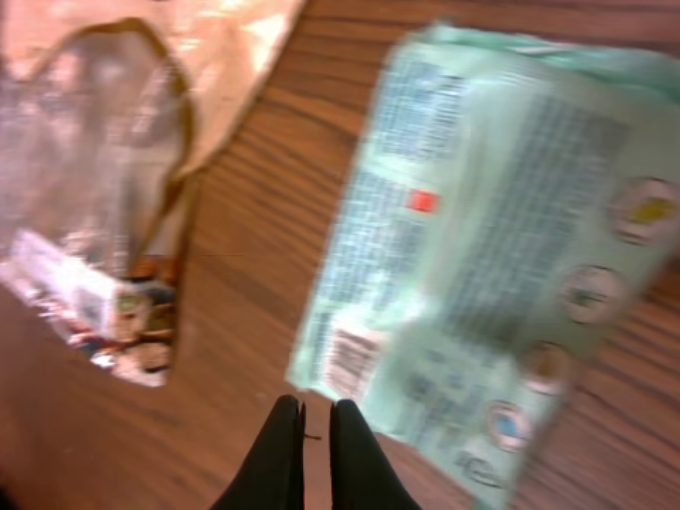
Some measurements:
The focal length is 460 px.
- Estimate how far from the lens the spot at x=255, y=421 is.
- Approximately 196 mm
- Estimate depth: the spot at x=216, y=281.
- Approximately 195 mm
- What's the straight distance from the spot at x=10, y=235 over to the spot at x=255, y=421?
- Approximately 131 mm
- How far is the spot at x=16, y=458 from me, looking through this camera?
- Approximately 344 mm
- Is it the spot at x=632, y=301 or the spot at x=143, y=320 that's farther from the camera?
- The spot at x=143, y=320
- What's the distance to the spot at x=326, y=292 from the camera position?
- Approximately 159 mm
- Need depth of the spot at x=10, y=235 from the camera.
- Approximately 191 mm
